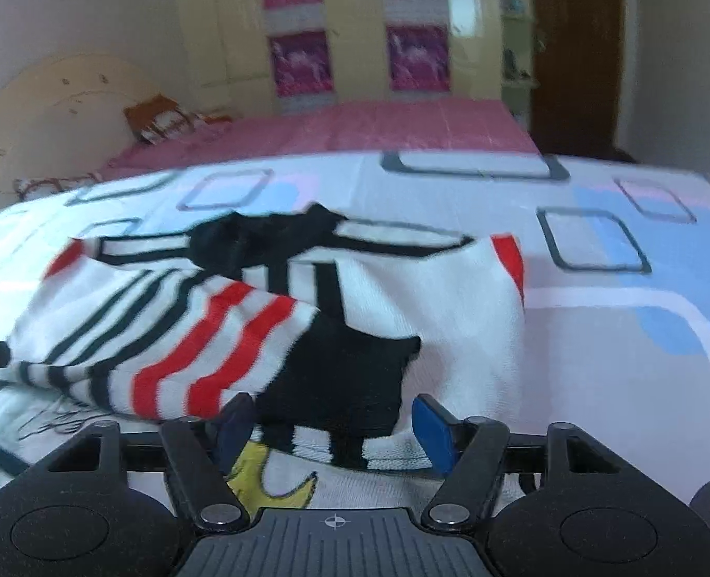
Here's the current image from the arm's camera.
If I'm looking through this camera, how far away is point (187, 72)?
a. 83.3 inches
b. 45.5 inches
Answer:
a
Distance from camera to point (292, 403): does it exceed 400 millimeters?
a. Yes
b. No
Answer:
b
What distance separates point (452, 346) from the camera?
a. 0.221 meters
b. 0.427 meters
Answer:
a
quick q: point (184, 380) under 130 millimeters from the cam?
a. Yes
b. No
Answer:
b
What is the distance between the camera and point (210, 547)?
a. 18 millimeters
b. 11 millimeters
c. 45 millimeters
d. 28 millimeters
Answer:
c
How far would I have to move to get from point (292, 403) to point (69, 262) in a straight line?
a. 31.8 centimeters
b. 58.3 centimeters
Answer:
a
